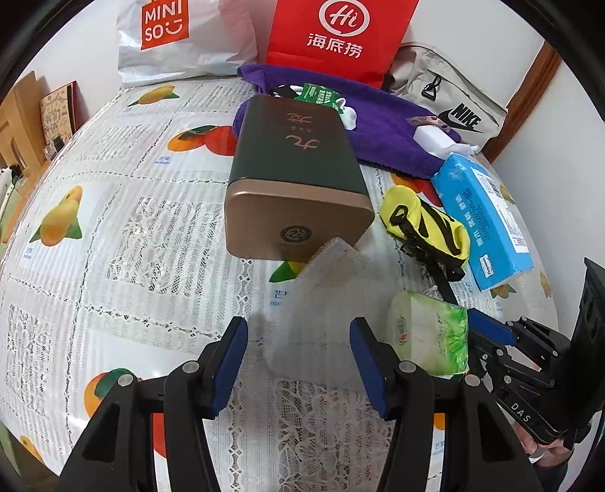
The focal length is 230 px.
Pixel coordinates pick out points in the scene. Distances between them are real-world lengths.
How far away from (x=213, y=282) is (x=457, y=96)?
0.552 m

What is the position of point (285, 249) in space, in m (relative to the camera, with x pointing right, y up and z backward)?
(-0.008, 0.008, -0.145)

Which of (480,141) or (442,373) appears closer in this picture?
(442,373)

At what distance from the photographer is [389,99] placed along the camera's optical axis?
326 mm

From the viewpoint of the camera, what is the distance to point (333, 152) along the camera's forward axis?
0.129 m

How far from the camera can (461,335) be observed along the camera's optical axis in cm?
13.1

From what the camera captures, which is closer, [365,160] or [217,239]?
[217,239]

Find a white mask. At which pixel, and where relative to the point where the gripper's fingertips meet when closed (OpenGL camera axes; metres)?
(321, 299), offset (0.016, 0.011, -0.021)

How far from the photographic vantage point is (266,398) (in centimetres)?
11.4

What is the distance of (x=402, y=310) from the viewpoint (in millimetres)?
129

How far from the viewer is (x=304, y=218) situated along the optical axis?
12.0 centimetres

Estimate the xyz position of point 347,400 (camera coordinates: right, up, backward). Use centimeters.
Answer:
(3.0, -8.5, -12.3)

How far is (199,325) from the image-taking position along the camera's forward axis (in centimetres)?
12.4

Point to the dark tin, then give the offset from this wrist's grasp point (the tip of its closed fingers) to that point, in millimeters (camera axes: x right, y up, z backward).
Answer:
(295,167), offset (-1, 85, 16)

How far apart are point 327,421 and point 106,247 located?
7.50 inches

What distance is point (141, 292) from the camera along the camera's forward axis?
0.122 m

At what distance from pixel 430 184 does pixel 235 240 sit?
0.838 feet

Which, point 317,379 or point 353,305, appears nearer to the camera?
point 317,379

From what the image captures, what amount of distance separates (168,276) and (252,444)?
0.374 ft
